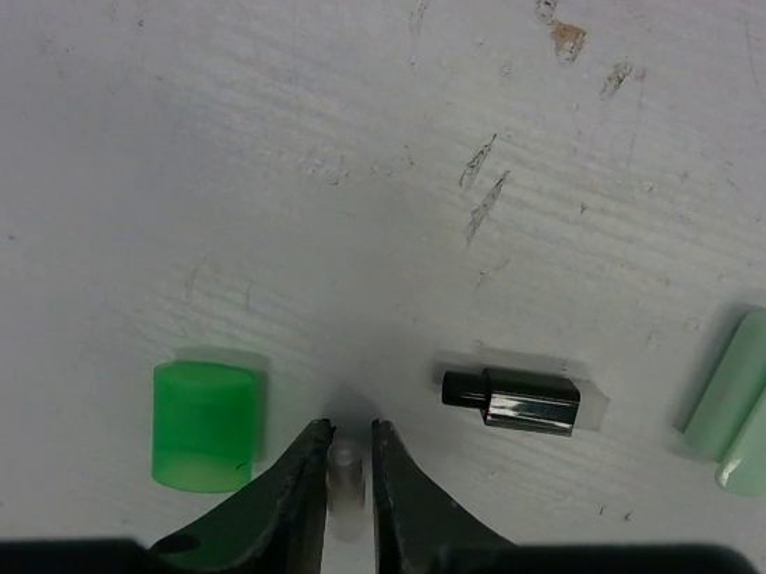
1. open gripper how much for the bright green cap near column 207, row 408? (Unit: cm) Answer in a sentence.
To grasp the bright green cap near column 207, row 408, the gripper must open about 2.7 cm.
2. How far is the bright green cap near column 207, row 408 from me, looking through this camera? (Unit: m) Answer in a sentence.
The bright green cap near column 207, row 408 sits 0.138 m from the camera.
